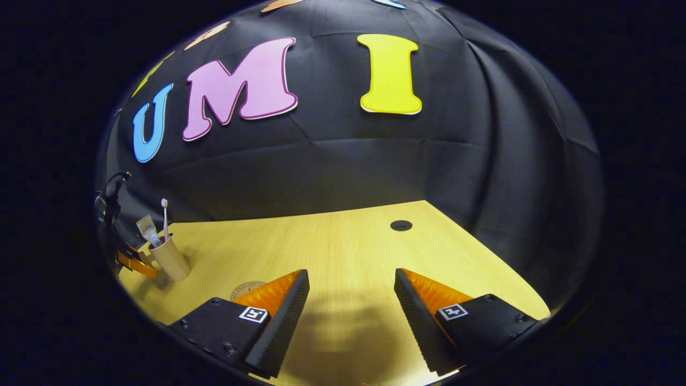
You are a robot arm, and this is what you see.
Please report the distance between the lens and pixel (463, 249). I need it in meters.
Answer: 0.27 meters
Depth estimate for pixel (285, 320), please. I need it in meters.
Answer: 0.07 meters
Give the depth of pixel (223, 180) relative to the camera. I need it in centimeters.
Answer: 43 centimeters
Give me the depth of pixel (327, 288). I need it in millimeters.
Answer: 231 millimeters
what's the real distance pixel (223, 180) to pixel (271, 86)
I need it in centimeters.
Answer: 33 centimeters
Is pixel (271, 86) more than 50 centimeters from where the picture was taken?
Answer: no
